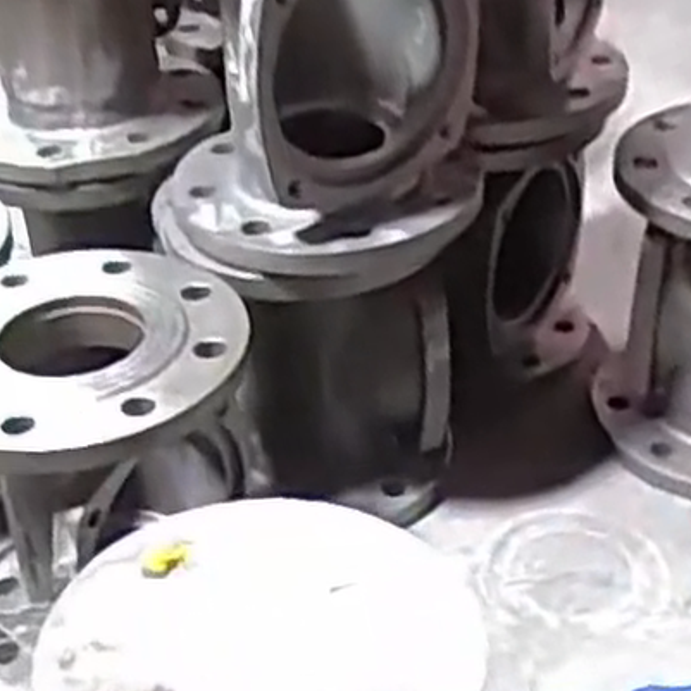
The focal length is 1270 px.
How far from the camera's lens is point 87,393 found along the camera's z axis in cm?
65.4

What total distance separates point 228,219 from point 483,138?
0.662 ft

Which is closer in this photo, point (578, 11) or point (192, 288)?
point (192, 288)

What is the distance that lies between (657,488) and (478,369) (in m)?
0.160

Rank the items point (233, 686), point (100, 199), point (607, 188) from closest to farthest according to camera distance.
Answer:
point (233, 686)
point (100, 199)
point (607, 188)

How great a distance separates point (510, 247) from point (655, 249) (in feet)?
0.420

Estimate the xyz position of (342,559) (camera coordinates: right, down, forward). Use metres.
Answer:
(-0.001, 0.088, 0.520)

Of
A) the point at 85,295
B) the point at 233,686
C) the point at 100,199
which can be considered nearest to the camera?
the point at 233,686

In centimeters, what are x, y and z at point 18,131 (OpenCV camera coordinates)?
(-22.3, -14.5, 85.9)

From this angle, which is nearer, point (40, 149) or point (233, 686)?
point (233, 686)

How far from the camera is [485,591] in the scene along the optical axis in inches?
32.98

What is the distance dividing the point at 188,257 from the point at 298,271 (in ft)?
0.239

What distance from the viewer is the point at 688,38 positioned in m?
1.655

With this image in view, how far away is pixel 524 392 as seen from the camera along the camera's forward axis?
1.006 metres

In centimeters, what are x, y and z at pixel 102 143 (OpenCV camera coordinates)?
(-16.5, -13.6, 85.6)

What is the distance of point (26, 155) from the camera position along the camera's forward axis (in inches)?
33.56

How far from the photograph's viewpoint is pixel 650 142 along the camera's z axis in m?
0.884

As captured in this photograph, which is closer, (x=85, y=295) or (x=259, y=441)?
(x=85, y=295)

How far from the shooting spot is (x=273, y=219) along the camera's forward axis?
75.7 cm

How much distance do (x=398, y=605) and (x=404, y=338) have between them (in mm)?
369

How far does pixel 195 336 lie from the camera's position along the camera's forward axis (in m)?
0.702

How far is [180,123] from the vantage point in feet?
2.850

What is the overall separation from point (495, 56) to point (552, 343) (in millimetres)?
267
